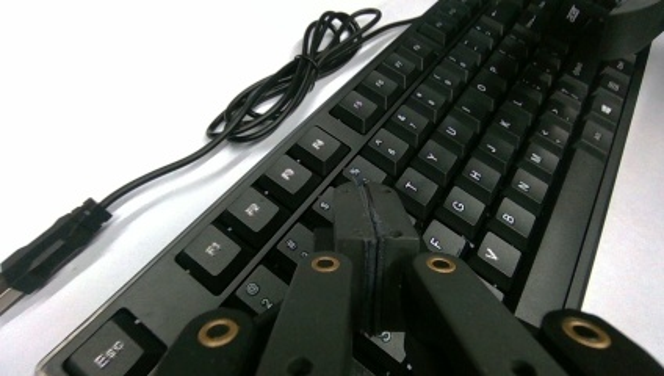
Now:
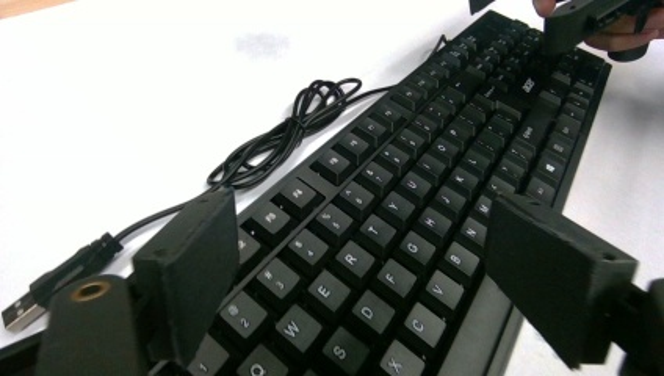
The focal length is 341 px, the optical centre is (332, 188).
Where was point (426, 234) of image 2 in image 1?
[472, 189]
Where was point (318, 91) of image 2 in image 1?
[330, 25]
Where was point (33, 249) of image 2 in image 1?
[2, 220]
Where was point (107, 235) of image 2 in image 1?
[90, 202]
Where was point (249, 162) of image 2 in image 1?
[255, 109]
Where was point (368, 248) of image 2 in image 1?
[407, 207]
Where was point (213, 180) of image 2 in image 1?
[214, 132]
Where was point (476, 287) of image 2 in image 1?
[533, 250]
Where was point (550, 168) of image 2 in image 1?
[606, 109]
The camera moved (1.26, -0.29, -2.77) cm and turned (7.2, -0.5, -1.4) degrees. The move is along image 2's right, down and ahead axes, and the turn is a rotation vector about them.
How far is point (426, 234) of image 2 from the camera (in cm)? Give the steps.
Match in image 1: (472, 189)
Lens distortion: small
Without the rotation = (472, 189) rotated by (-7.2, 0.5, 1.4) degrees = (476, 236)
Parallax in x = 476 − 426 = 50 px
Pixels from centre = 476 − 332 = 144 px
Depth = (focal length × move right − pixels from centre × move ahead) / parallax = (341 × 1.26 − 144 × (-2.77)) / 50 = (429.66 − (-398.88)) / 50 = 828.54 / 50 = 16.6 cm
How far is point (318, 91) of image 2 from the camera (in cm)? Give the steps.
Match in image 1: (330, 25)
Lens distortion: small
Without the rotation = (330, 25) rotated by (-7.2, 0.5, 1.4) degrees = (336, 75)
Parallax in x = 336 − 318 = 18 px
Pixels from centre = 336 − 332 = 4 px
Depth = (focal length × move right − pixels from centre × move ahead) / parallax = (341 × 1.26 − 4 × (-2.77)) / 18 = (429.66 − (-11.08)) / 18 = 440.74 / 18 = 24.5 cm
